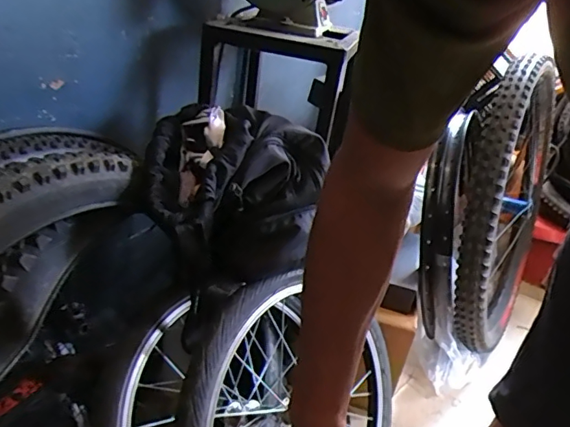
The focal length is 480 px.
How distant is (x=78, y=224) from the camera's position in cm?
59.8

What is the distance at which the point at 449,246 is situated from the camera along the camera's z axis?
98.5 centimetres

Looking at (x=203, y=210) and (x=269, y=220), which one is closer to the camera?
(x=203, y=210)

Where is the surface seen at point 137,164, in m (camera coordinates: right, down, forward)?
(-0.202, -0.068, 0.655)

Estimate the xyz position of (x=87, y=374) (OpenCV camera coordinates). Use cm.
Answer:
(-27.2, 22.3, 65.5)

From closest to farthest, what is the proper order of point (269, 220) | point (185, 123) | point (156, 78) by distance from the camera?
point (269, 220) → point (185, 123) → point (156, 78)

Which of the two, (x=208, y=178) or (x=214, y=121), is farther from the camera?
(x=214, y=121)

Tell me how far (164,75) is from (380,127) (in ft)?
2.213

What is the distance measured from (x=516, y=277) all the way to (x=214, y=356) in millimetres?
1138

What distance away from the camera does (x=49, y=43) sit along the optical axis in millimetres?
717

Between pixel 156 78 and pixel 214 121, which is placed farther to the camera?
pixel 156 78

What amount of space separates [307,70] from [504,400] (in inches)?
42.08

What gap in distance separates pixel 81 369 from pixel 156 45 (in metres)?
0.557

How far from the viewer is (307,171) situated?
70.7 cm

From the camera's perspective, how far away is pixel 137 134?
2.977 feet

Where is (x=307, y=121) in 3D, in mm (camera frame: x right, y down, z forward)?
(68, -283, 1478)

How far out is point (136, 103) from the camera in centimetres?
86.6

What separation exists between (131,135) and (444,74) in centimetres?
71.3

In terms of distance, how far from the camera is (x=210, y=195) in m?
0.610

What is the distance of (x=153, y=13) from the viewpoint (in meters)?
0.827

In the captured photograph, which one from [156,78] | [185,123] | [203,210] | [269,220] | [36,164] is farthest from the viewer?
[156,78]

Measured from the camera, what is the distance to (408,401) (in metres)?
1.084

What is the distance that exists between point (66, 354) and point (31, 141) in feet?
1.048
